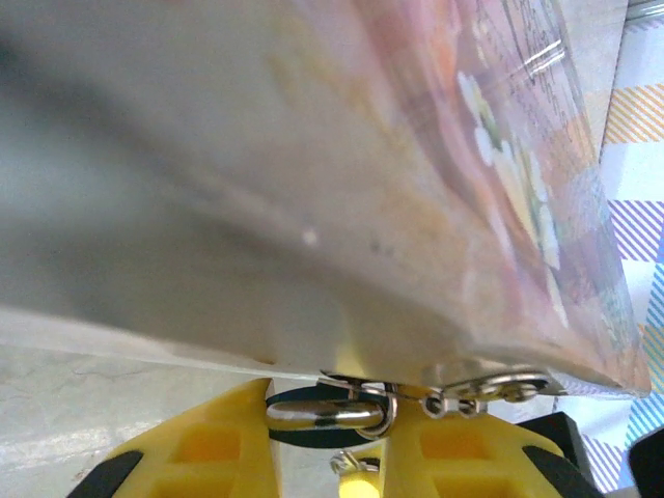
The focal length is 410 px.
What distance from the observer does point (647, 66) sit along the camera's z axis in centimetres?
60.6

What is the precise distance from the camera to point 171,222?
3.7 cm

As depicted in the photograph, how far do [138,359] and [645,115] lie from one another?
0.744m

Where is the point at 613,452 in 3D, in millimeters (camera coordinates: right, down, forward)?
(402, 283, 563)

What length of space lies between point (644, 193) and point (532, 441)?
26.94 inches

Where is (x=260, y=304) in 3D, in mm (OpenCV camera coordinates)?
(-7, 6, 43)

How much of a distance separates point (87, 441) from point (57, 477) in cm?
1.3

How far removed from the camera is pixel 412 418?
0.075 m

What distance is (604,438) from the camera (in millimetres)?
573

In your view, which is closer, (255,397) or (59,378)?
(255,397)

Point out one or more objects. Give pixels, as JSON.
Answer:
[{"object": "pink illustrated tin box", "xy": [415, 208]}]

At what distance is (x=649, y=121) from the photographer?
0.594 metres

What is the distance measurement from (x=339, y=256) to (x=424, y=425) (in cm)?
4.4

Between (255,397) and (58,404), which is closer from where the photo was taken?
(255,397)

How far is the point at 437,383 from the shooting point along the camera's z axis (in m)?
0.057

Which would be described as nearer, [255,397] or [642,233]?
[255,397]

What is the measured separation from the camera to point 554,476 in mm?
55

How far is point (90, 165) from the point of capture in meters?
0.035
